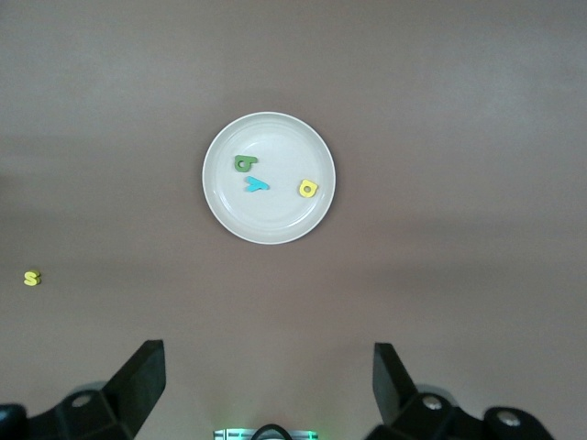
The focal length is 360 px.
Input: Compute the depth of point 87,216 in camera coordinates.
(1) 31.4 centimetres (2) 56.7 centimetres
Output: (2)
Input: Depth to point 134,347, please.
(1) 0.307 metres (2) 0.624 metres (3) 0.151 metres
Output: (2)
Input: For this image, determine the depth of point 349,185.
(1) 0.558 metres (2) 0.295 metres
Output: (1)
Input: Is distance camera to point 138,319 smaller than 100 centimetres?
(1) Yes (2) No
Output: (1)
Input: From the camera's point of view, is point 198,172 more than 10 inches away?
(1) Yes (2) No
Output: (1)
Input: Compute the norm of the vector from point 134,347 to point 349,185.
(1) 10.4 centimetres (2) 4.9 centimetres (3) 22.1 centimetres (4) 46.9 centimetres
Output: (4)
